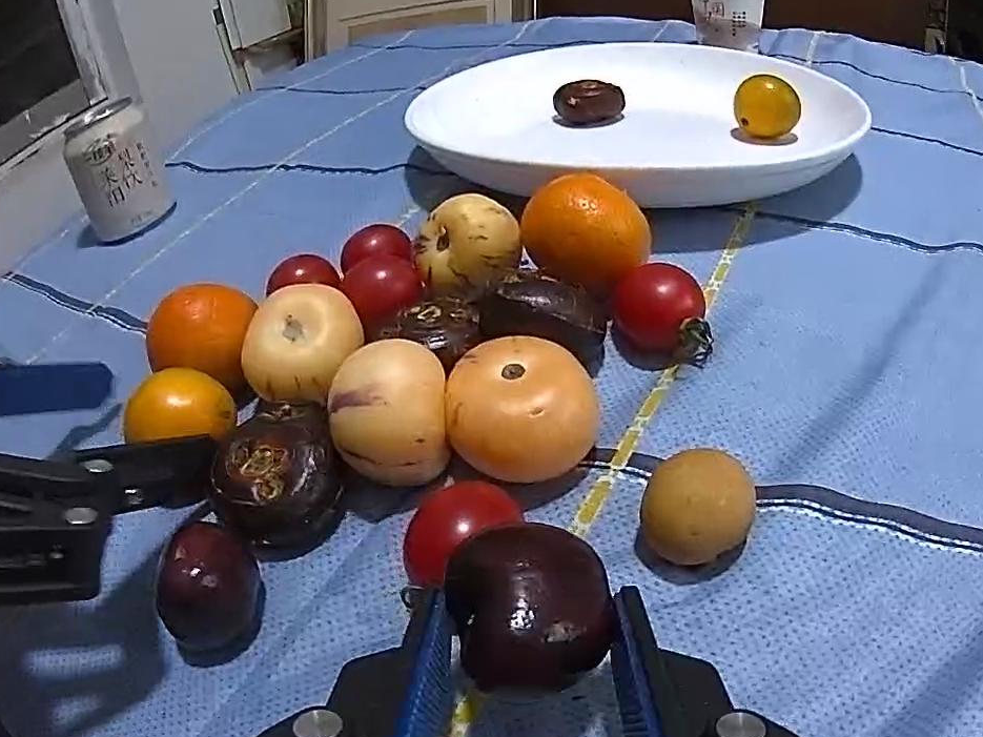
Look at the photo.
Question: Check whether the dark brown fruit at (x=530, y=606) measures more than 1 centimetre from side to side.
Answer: Yes

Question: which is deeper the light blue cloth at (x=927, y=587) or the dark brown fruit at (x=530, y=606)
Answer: light blue cloth

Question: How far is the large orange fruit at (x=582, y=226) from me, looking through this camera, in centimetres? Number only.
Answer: 20.9

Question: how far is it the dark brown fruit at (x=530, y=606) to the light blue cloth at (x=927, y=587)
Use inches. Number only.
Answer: 4.1

